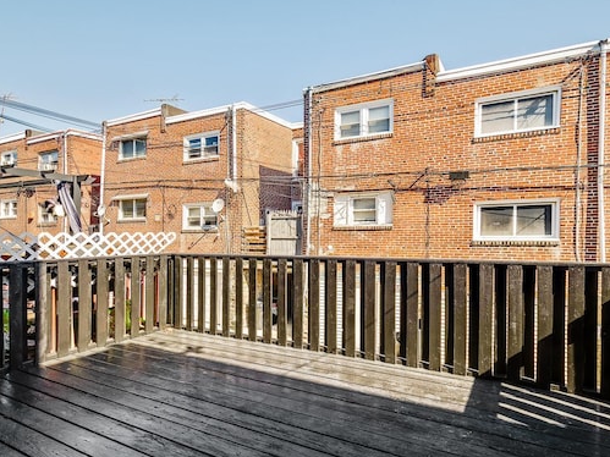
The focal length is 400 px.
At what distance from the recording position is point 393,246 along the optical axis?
10.9 meters

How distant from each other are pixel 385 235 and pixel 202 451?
926cm

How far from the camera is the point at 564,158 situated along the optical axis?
9249mm

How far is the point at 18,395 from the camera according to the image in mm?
3063

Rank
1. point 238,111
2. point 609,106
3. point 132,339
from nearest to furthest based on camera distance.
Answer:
1. point 132,339
2. point 609,106
3. point 238,111

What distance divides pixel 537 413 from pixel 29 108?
1773 centimetres

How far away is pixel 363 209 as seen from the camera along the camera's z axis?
11496mm

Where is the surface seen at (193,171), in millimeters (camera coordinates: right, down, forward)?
(-4257, -2171, 15147)

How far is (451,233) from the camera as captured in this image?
10.2 metres

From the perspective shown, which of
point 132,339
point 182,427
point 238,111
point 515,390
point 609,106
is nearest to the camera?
point 182,427

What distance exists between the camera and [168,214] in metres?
15.5

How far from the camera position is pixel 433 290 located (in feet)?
12.5

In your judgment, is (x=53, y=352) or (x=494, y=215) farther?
(x=494, y=215)

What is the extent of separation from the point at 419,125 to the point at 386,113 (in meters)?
1.09

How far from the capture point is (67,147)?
18.5 m

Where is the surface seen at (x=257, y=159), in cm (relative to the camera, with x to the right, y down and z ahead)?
(-184, -265, 1529)

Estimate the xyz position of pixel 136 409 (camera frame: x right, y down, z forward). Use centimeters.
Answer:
(-121, 130, 282)

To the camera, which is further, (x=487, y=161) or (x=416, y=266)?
(x=487, y=161)

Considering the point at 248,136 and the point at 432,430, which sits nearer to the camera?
the point at 432,430

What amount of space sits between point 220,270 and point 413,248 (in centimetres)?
672

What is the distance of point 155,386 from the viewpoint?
3.30m

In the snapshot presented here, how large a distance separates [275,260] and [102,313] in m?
2.08

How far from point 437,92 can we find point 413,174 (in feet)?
7.19
